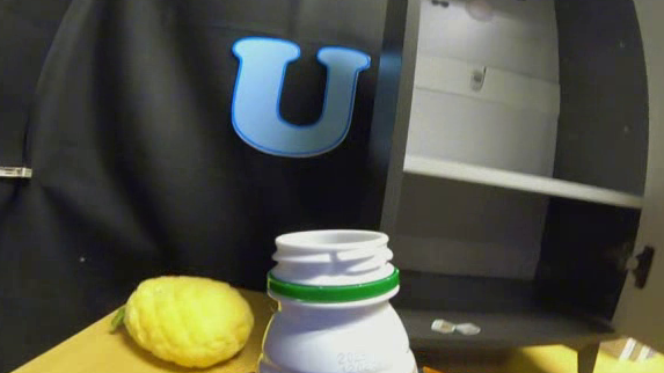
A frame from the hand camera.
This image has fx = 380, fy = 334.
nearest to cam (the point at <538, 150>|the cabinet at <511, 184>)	The cabinet at <511, 184>
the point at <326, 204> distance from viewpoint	33 inches
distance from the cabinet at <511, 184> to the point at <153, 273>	32 inches
